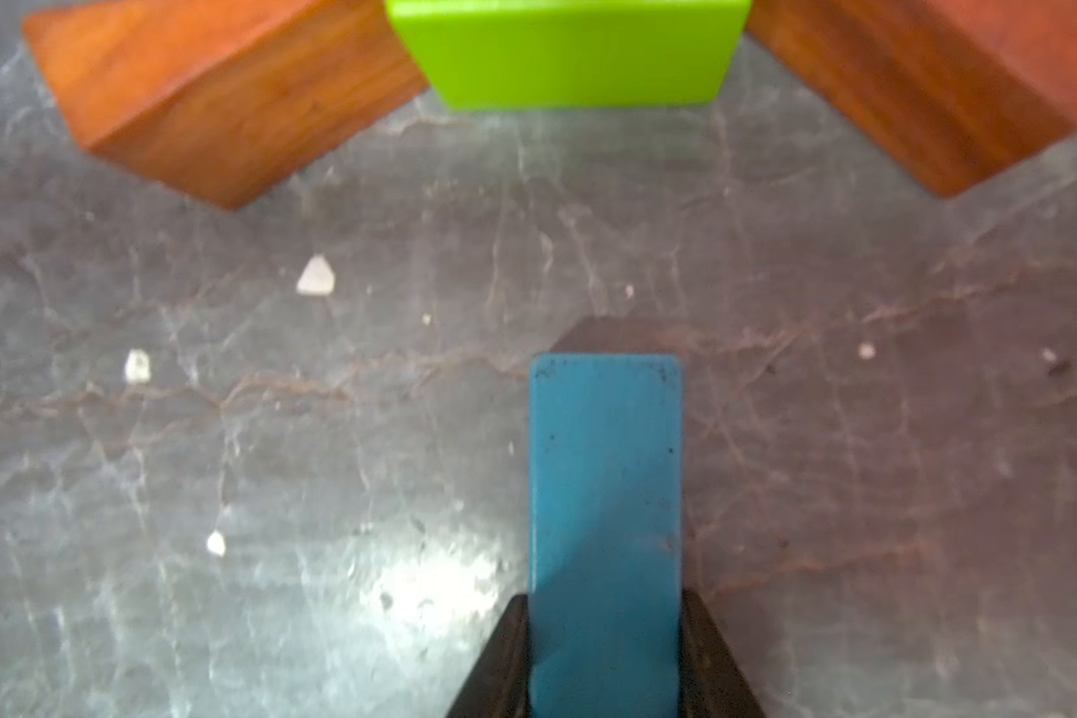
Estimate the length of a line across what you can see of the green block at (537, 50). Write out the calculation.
Physical span ≈ 6.0 cm
Edges: (409, 50), (733, 50)
Span in pixels = 733 − 409 = 324 px
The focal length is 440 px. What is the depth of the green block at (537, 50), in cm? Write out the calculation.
Distance = focal length × physical span / span in pixels = 440 × 6.0 / 324 = 8.1 cm
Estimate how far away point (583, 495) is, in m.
0.083
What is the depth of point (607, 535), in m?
0.083
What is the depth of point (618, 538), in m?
0.083
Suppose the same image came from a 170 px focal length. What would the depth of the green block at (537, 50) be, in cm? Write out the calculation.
Distance = focal length × physical span / span in pixels = 170 × 6.0 / 324 = 3.1 cm
